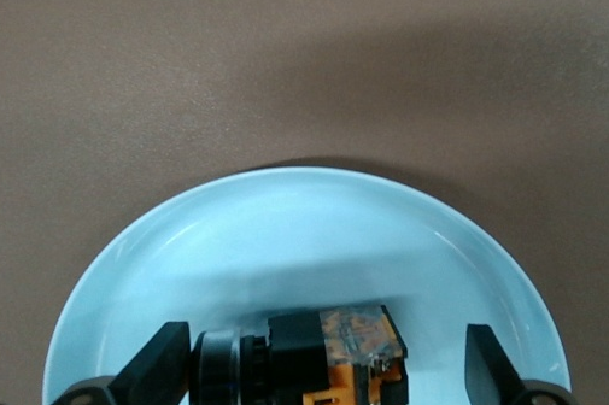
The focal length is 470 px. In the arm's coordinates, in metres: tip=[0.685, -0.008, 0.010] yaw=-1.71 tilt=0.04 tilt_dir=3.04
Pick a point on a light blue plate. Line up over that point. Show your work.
Light blue plate: pixel (250, 246)
Spot straight below the gripper: (327, 349)
Error right in the image ~ -0.026 m
Error up in the image ~ 0.038 m
Image right, in the arm's axes = (cos(yaw), sin(yaw)) = (cos(-1.71), sin(-1.71)) = (-0.139, -0.990)
Image up, in the arm's axes = (-sin(yaw), cos(yaw)) = (0.990, -0.139)
Move = error right * image right + error up * image up = -0.026 * (-0.139, -0.990) + 0.038 * (0.990, -0.139) = (0.041, 0.020) m
Target = tip + move = (0.685, -0.008) + (0.041, 0.020) = (0.726, 0.012) m
Length of the move = sqrt(0.041**2 + 0.020**2) = 0.046 m
Already lined up (within 0.02 m)? 0.046 >= 0.02, so no
